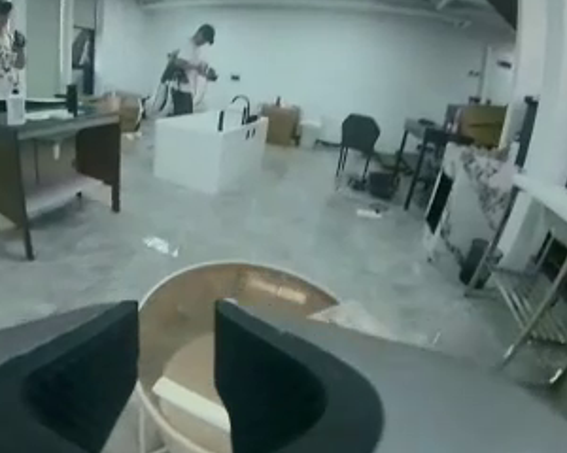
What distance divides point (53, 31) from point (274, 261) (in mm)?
4708

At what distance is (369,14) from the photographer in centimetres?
400.8

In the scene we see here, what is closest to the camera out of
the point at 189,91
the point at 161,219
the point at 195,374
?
the point at 195,374

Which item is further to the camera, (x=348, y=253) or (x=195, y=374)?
(x=348, y=253)

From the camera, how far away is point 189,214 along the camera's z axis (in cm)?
198.6

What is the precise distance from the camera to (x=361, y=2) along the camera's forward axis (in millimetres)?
3785

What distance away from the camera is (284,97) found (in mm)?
4792

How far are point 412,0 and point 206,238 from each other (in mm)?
4771

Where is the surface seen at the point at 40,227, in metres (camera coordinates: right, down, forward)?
(-1.447, 0.073, 1.333)

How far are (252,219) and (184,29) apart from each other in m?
4.575

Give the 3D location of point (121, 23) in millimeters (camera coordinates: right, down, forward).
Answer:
(-2701, -3692, 3728)

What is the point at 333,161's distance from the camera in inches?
164.16

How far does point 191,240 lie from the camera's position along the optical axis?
1.704 metres

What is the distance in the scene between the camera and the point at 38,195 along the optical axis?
126.5cm

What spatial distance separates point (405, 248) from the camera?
225.0 centimetres

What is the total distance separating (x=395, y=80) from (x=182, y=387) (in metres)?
5.090

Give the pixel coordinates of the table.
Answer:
(237, 295)

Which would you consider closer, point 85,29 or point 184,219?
point 184,219
